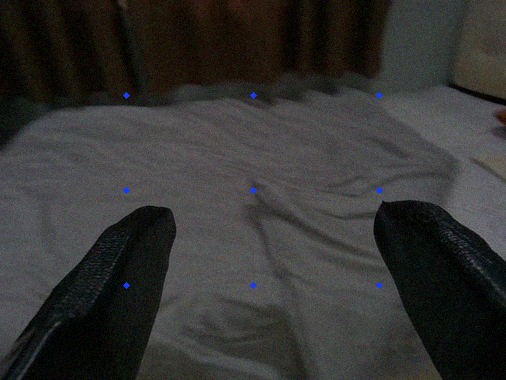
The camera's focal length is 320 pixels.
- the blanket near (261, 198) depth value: 58.3 cm
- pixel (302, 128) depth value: 102.4 cm
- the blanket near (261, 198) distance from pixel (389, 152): 44.2 cm
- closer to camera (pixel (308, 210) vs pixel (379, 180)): Pixel (308, 210)
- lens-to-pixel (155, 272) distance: 8.5 cm
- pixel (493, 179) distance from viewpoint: 73.7 cm
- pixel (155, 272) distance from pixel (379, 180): 64.2 cm
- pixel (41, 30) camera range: 102.7 cm
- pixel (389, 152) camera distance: 83.9 cm
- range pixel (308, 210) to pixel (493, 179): 49.5 cm
